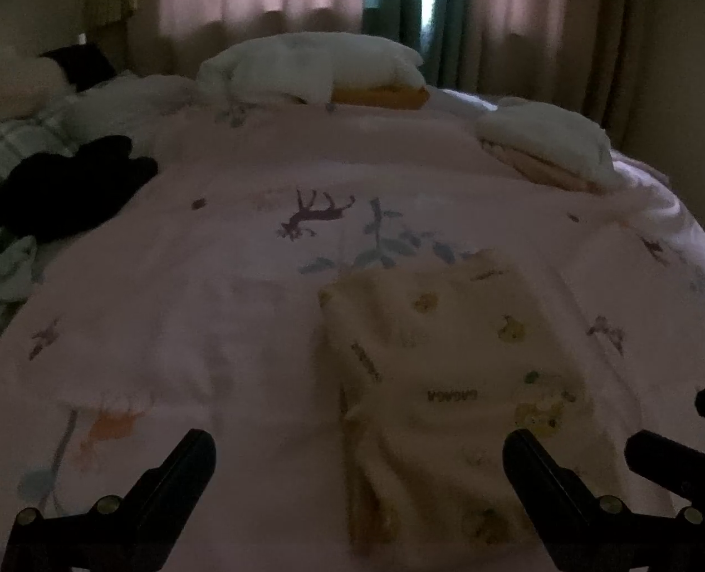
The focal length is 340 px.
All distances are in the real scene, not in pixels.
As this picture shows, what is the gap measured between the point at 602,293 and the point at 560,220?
0.594 ft

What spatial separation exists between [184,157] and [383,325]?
2.025 feet

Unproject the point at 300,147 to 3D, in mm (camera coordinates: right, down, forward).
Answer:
(-97, -263, 610)

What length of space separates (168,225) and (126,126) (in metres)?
0.497

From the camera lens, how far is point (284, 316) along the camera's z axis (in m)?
0.281

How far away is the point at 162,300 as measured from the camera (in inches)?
11.69

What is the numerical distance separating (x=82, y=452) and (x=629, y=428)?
419 millimetres

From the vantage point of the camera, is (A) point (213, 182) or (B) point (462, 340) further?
(A) point (213, 182)

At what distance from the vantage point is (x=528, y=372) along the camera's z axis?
201 millimetres

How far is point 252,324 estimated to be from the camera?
0.903 ft

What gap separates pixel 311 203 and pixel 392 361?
309 mm

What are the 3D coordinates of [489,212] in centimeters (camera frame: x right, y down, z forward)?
(19.2, -10.9, 45.7)

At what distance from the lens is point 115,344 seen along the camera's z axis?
252mm

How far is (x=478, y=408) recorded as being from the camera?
0.593ft

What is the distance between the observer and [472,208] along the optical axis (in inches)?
18.21

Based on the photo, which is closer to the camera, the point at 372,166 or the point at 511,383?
the point at 511,383

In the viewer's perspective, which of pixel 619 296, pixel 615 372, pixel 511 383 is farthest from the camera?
pixel 619 296

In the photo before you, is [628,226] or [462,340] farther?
[628,226]

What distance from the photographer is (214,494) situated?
6.35 inches

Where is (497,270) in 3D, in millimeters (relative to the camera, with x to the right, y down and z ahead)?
(123, -16, 277)

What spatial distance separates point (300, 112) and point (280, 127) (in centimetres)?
5.6

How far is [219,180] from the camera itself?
1.738ft

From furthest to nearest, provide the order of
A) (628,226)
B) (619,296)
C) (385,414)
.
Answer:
(628,226)
(619,296)
(385,414)
